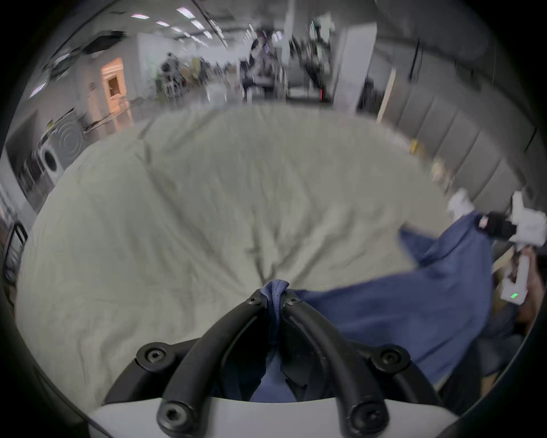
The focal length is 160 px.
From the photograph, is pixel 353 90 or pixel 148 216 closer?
pixel 148 216

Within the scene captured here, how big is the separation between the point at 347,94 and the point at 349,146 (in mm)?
2764

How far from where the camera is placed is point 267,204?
0.260m

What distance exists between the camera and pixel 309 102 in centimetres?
198.6

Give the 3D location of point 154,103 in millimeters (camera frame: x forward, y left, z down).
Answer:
(2840, 3245, -3150)

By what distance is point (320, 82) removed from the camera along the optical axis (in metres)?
1.866

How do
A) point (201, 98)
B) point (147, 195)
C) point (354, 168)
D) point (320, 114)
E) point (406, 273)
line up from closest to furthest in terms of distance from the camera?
point (406, 273), point (147, 195), point (354, 168), point (320, 114), point (201, 98)

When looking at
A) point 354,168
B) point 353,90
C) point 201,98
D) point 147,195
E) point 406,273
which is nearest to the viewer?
point 406,273

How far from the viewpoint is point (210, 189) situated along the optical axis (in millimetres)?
267

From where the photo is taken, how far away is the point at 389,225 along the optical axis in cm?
27.1

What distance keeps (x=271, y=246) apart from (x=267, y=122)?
1.519 ft

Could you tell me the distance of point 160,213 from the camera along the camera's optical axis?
0.735 ft

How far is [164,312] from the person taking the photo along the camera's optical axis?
142 mm

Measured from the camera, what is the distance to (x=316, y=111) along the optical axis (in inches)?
26.72

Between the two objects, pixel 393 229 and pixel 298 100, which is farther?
pixel 298 100

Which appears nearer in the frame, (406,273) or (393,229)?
(406,273)

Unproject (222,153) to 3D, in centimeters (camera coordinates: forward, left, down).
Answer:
(34.1, 11.9, -15.2)

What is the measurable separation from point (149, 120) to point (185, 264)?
2.595 feet

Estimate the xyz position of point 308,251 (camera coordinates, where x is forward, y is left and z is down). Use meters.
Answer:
(0.219, -0.049, 0.044)

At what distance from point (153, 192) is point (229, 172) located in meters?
0.155

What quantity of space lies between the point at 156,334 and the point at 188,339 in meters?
0.043

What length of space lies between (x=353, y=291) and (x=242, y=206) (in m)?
0.205

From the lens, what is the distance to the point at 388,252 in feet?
0.765
